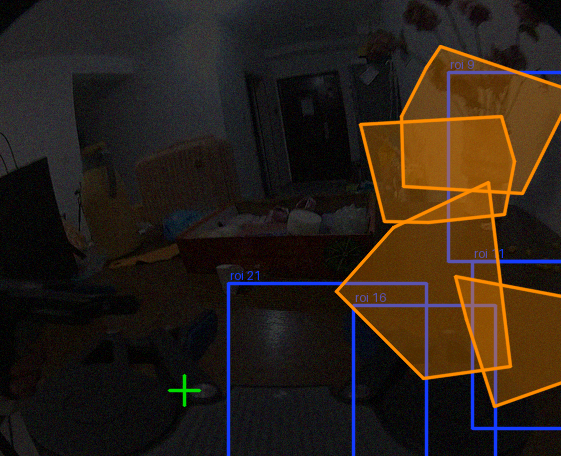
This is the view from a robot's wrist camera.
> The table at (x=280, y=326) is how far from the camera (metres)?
around 0.30 m
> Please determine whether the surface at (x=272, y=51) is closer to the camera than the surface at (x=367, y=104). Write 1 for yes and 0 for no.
0
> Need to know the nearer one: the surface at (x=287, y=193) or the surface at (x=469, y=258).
the surface at (x=469, y=258)
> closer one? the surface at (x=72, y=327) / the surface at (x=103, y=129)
the surface at (x=72, y=327)
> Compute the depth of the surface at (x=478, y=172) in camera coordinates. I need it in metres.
around 0.45 m
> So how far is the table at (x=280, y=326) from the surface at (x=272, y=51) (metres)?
around 5.07 m
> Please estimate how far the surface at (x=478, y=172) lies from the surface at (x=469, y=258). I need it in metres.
around 0.25 m
